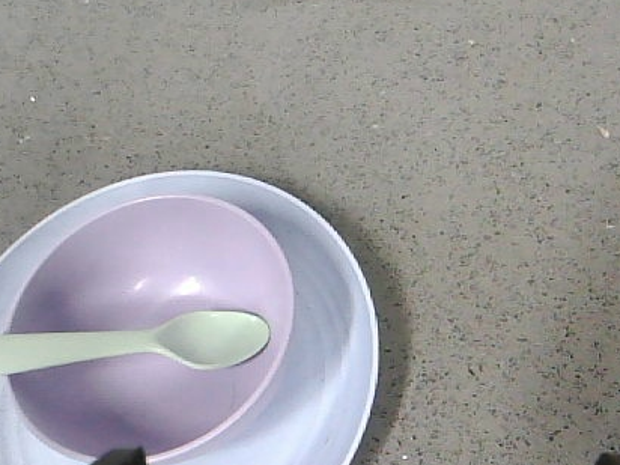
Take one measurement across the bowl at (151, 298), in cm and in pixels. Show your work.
Physical span ~ 13.2 cm
Endpoints: (151, 197), (151, 461)
Span in the image = 461 - 197 = 264 px
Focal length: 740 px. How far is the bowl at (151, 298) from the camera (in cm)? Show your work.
Depth = focal length * physical span / span in the image = 740 * 13.2 / 264 = 37.0 cm
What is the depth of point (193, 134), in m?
0.464
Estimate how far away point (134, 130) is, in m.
0.473
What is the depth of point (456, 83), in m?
0.452
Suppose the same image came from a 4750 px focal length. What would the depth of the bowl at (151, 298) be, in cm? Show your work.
Depth = focal length * physical span / span in the image = 4750 * 13.2 / 264 = 237.5 cm
